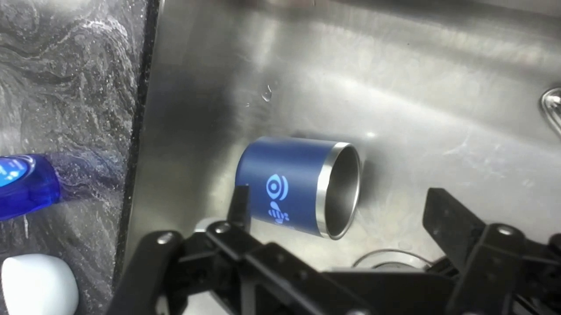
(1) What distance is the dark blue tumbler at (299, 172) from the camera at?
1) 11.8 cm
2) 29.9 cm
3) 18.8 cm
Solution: 2) 29.9 cm
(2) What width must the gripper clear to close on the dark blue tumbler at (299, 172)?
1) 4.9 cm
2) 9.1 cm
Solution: 2) 9.1 cm
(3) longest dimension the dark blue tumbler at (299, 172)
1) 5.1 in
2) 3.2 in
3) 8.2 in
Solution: 1) 5.1 in
